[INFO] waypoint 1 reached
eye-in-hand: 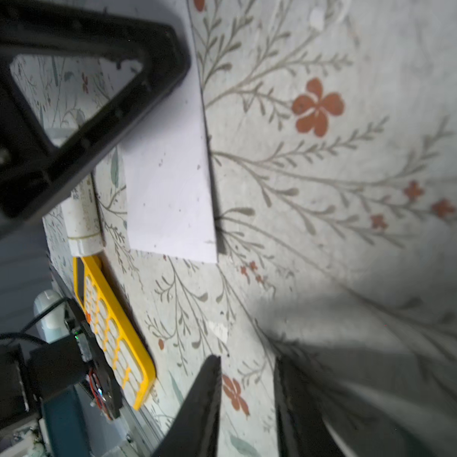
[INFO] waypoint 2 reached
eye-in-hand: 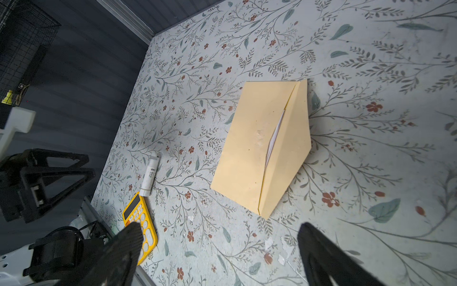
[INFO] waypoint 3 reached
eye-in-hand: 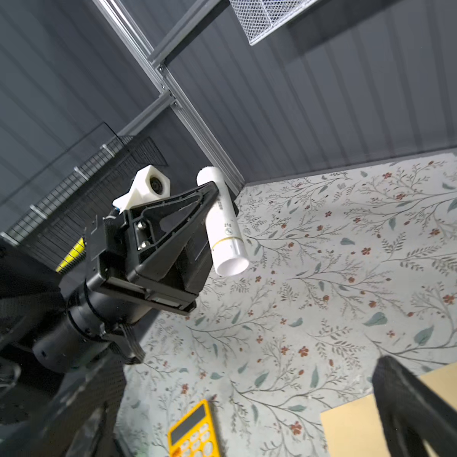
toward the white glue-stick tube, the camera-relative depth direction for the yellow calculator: closer
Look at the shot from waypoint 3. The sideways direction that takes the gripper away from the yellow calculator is right.
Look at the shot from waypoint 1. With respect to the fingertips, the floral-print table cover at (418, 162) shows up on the right side of the frame.
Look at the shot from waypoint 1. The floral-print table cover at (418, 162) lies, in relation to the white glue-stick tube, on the right side of it in the image.
